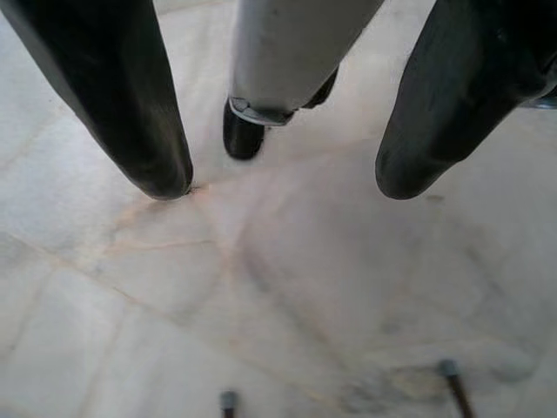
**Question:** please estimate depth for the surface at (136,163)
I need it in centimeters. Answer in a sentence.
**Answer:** The camera is separated from the surface at (136,163) by 8 cm.

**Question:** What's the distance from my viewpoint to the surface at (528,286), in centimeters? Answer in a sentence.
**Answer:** The surface at (528,286) appears at a camera distance of 86 cm.

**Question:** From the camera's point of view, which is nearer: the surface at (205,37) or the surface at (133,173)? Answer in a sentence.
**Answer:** Comparing the surface at (205,37) with the surface at (133,173), the nearer to the camera is the surface at (133,173).

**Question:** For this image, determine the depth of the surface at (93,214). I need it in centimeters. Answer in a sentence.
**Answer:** The estimated depth of the surface at (93,214) from the camera is 61 cm.

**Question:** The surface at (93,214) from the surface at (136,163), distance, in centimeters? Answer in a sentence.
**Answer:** The 3D distance between the surface at (93,214) and the surface at (136,163) comes to 62 cm.

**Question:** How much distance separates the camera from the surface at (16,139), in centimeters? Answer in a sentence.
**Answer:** The image puts the surface at (16,139) at a depth of 61 cm.

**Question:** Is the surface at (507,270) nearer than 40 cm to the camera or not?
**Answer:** nope

